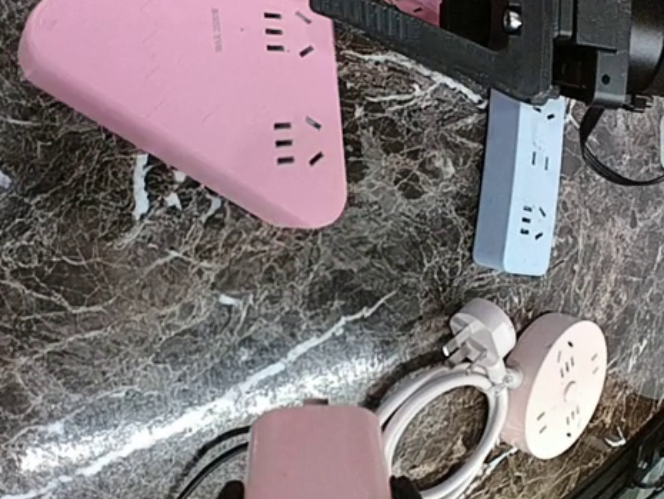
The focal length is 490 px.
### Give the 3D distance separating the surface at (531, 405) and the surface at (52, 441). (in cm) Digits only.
26.4

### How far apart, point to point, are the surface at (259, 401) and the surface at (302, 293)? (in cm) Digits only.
5.4

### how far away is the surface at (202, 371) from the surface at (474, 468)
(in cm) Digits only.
18.9

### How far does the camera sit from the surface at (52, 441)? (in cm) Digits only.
17.2

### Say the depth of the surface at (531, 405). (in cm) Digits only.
27.8

